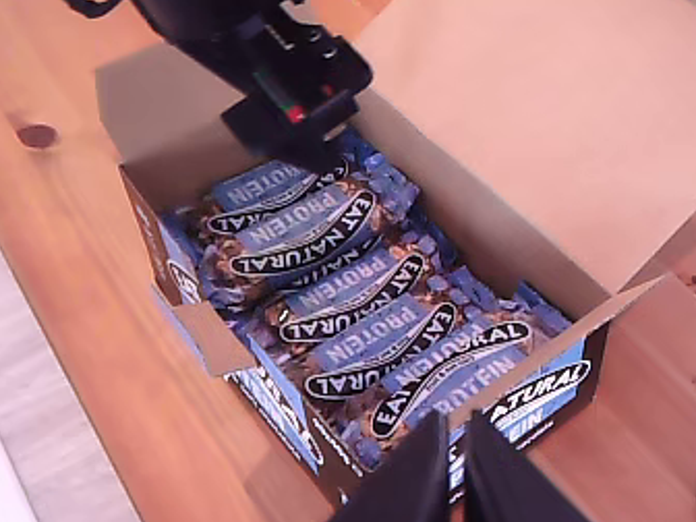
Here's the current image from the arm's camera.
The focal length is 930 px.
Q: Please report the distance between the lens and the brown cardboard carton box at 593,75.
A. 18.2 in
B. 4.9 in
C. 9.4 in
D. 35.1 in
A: A
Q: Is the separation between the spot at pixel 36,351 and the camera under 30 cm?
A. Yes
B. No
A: B
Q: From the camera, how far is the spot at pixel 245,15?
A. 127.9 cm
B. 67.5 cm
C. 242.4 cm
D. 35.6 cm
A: D
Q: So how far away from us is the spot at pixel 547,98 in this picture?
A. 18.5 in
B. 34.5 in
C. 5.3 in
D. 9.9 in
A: A
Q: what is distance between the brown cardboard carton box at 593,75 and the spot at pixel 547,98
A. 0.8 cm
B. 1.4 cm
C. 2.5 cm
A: C
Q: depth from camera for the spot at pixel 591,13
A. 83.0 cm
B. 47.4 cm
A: B
